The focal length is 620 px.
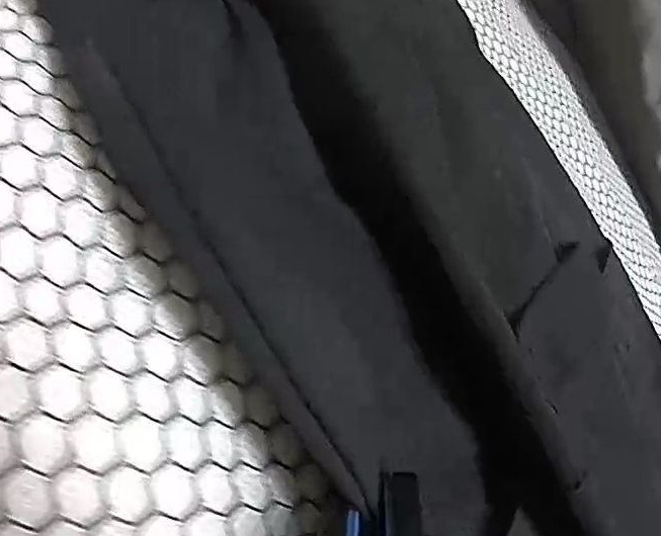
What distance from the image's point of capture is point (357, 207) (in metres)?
0.16

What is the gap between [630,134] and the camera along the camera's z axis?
1.716 feet

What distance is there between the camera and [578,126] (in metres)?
0.49

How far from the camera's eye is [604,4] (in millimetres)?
496

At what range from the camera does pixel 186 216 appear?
12.3 cm

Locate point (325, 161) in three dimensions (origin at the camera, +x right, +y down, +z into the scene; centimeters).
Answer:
(-0.2, -2.9, 16.3)

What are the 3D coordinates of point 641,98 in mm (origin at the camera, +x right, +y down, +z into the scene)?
(279, -163, 499)

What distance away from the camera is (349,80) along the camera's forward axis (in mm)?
158

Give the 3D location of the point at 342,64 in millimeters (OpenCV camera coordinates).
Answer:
(2, -55, 158)

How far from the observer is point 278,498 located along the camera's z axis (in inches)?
4.92

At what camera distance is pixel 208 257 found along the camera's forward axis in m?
0.12

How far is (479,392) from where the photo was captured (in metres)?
0.16
